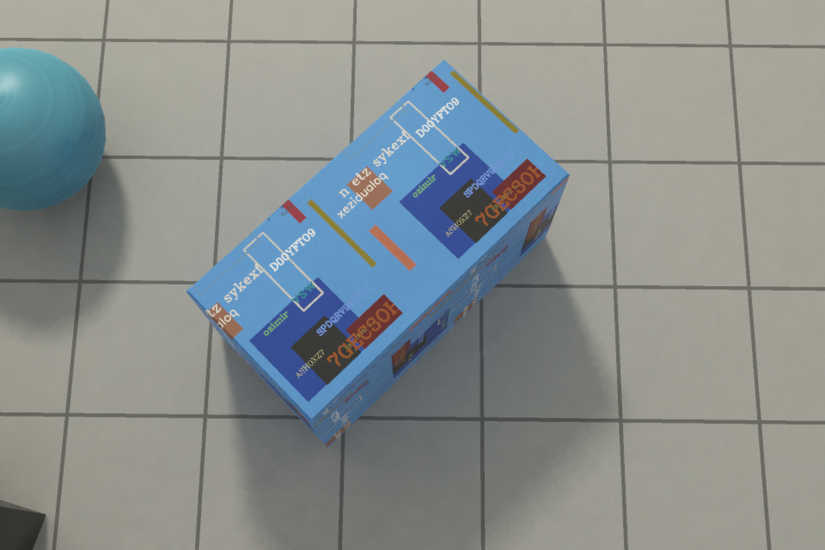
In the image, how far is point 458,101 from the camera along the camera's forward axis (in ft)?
1.316

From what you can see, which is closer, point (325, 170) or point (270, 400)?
point (325, 170)

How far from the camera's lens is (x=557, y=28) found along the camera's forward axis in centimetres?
49.3

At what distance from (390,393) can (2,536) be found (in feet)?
0.519

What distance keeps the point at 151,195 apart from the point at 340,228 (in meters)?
0.123

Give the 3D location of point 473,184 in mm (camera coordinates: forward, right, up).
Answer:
(392, 22, 33)

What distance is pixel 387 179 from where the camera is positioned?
1.288ft

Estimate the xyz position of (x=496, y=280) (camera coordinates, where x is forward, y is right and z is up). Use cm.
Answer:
(45.0, 3.5, -0.2)

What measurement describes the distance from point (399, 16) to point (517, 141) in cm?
12.8

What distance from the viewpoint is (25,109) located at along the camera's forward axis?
1.354 feet

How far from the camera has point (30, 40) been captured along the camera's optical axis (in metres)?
0.492

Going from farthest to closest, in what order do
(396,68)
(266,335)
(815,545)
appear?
(396,68) > (815,545) > (266,335)

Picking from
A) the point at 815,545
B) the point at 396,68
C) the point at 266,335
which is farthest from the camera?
the point at 396,68

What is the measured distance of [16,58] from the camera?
422 millimetres

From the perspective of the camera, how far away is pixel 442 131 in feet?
1.305

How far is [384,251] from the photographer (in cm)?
38.5

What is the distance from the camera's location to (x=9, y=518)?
397mm

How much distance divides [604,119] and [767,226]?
0.085 m

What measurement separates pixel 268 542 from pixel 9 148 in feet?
0.606

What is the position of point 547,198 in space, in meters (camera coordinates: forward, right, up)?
(0.396, 0.050, 0.028)

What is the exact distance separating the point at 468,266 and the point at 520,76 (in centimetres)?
13.8
